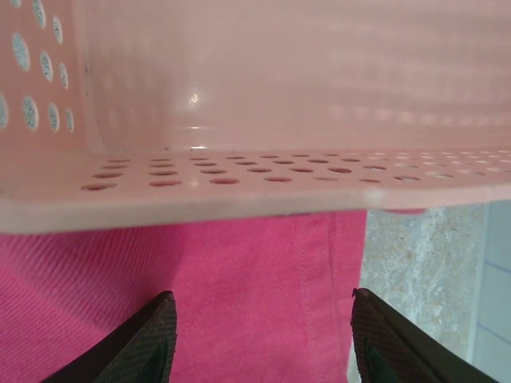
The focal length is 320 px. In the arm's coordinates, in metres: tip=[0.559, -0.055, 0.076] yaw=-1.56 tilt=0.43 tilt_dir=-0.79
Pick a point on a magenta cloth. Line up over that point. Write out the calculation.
Magenta cloth: at (261, 286)
Going straight down, the gripper lands at: (221, 243)
Gap right in the picture ≈ 0.022 m
Gap up in the picture ≈ -0.027 m
Picture right, in the arm's axes = (cos(yaw), sin(yaw)) = (cos(-1.56), sin(-1.56)) = (0.011, -1.000)
Picture up, in the arm's axes = (-sin(yaw), cos(yaw)) = (1.000, 0.011)
Move = gap right · picture right + gap up · picture up = 0.022 · (0.011, -1.000) + (-0.027) · (1.000, 0.011) = (-0.027, -0.022) m
New position = tip + move = (0.559, -0.055) + (-0.027, -0.022) = (0.532, -0.077) m
Distance to move = √((-0.027)² + (-0.022)²) = 0.035 m
Already lined up (within 0.02 m)? 0.035 ≥ 0.02, so no
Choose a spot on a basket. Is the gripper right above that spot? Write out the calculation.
Basket: at (153, 112)
Going straight down, the gripper lands at: (221, 243)
Gap right in the picture ≈ -0.028 m
Gap up in the picture ≈ 0.063 m
Picture right, in the arm's axes = (cos(yaw), sin(yaw)) = (cos(-1.56), sin(-1.56)) = (0.011, -1.000)
Picture up, in the arm's axes = (-sin(yaw), cos(yaw)) = (1.000, 0.011)
Move = gap right · picture right + gap up · picture up = -0.028 · (0.011, -1.000) + 0.063 · (1.000, 0.011) = (0.063, 0.029) m
New position = tip + move = (0.559, -0.055) + (0.063, 0.029) = (0.622, -0.026) m
Distance to move = √(0.063² + 0.029²) = 0.069 m
Lined up (within 0.02 m)? 0.069 ≥ 0.02, so no
